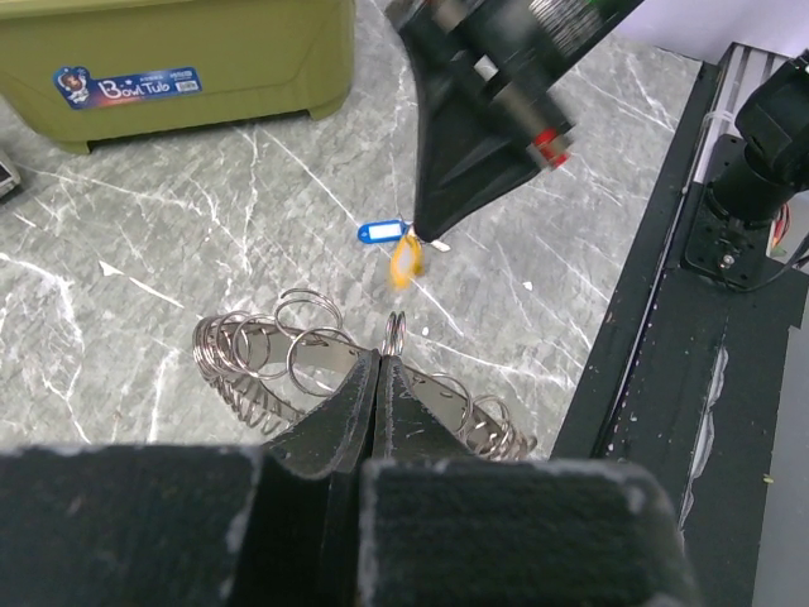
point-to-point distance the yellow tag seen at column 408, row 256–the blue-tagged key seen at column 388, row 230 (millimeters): 36
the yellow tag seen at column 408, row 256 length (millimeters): 48
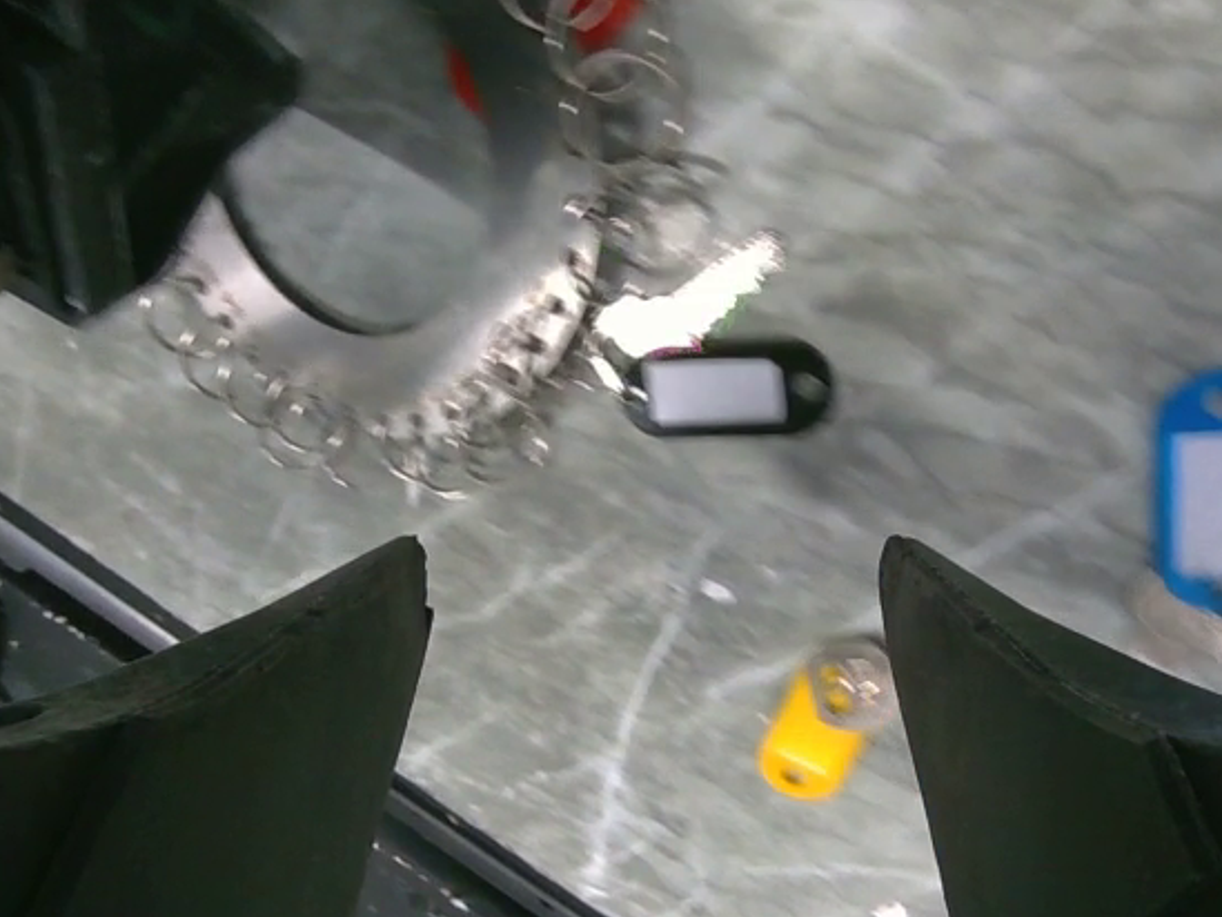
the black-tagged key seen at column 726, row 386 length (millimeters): 48
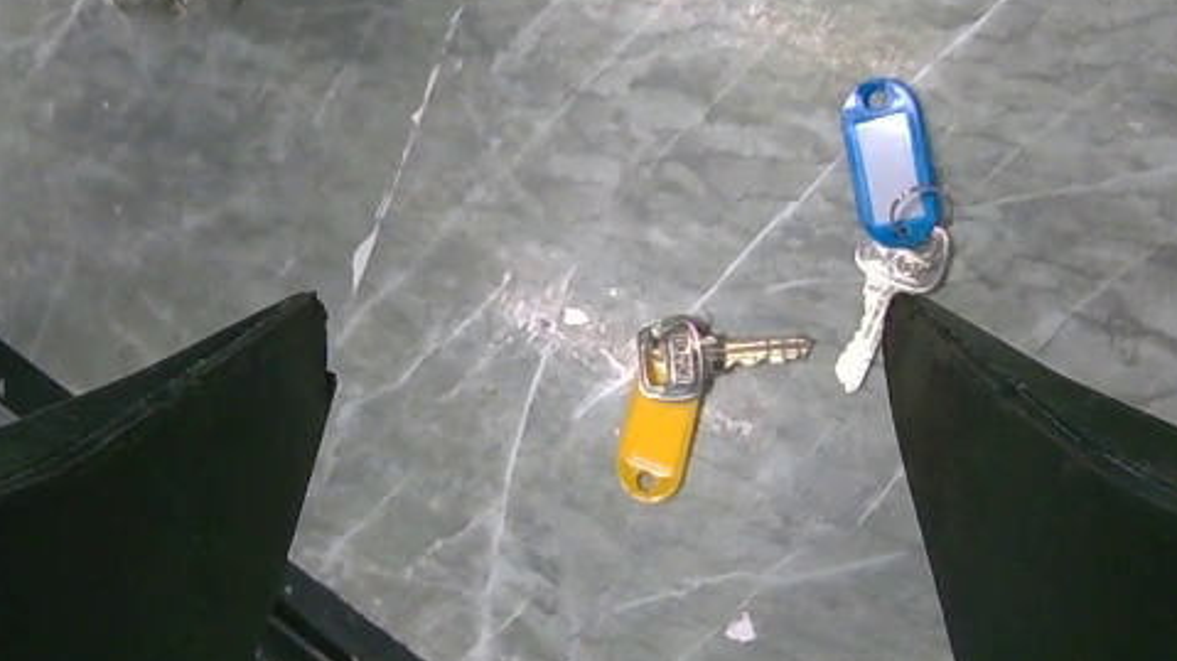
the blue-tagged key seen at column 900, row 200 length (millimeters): 49
